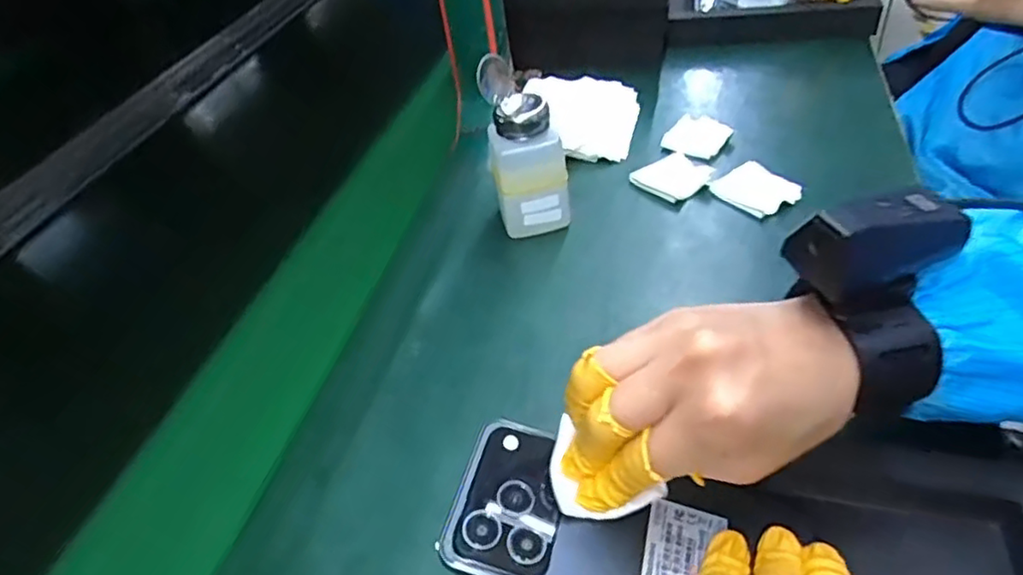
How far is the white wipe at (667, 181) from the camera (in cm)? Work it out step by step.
Opposite edges: (629, 180), (715, 169)
Physical size ~ 7.3 cm
Size in the image = sqrt((715 - 629)**2 + (180 - 169)**2) = 87 px
Focal length ~ 630 px
Depth = focal length * physical size / size in the image = 630 * 7.3 / 87 = 52.9 cm
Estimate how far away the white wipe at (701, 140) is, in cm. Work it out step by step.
Opposite edges: (660, 145), (733, 131)
Physical size ~ 6.8 cm
Size in the image = sqrt((733 - 660)**2 + (145 - 131)**2) = 74 px
Depth = focal length * physical size / size in the image = 630 * 6.8 / 74 = 57.9 cm
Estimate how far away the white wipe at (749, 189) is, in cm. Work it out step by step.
Opposite edges: (708, 185), (802, 191)
Physical size ~ 7.6 cm
Size in the image = sqrt((802 - 708)**2 + (191 - 185)**2) = 94 px
Depth = focal length * physical size / size in the image = 630 * 7.6 / 94 = 50.9 cm
